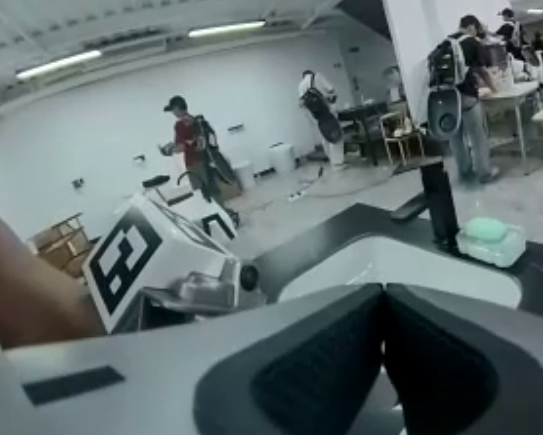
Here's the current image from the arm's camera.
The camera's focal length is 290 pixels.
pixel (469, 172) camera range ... 2.27 meters
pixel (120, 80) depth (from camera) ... 4.63 meters
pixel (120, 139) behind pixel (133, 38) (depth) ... 0.91 meters
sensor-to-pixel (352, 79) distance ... 4.92 meters
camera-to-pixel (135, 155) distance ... 5.08 meters
